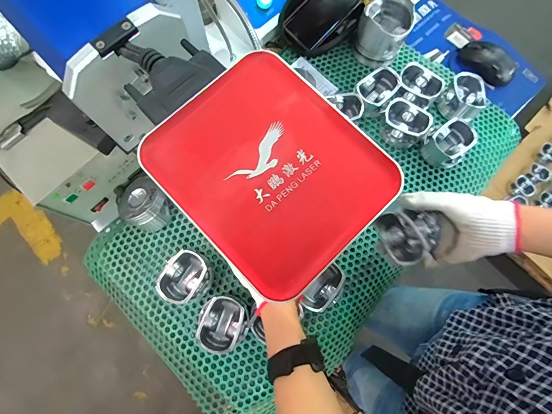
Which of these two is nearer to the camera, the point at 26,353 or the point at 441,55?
the point at 441,55

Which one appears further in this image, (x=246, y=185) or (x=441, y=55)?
(x=441, y=55)

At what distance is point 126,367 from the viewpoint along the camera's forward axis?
1.21 metres

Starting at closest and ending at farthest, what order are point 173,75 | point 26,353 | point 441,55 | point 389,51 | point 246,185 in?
point 246,185, point 173,75, point 389,51, point 441,55, point 26,353

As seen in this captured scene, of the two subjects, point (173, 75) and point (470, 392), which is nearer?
point (173, 75)

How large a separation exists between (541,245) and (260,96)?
37.9cm

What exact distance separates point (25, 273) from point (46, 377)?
390mm

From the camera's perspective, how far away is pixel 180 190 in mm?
171

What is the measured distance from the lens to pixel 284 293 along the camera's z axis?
0.16 meters

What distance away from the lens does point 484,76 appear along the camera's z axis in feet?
2.07

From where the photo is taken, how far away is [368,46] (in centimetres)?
58.1

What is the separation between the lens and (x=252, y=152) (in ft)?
0.59

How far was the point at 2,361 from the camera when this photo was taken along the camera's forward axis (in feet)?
3.52

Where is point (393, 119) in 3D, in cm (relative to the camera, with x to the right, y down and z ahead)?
(21.0, -15.6, 58.1)

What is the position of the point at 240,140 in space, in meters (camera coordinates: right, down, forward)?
(-0.020, -0.037, 0.181)

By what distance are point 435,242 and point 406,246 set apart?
4.1 cm

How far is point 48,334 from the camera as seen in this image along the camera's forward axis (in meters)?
1.16

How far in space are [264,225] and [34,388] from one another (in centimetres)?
134.0

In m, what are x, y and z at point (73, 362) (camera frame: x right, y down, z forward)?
(-0.712, 0.548, 1.150)

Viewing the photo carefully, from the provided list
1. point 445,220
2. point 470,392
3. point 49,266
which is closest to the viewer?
point 470,392

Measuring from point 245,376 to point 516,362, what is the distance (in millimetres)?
356

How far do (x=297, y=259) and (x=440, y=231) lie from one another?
313 mm

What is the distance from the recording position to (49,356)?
1126mm
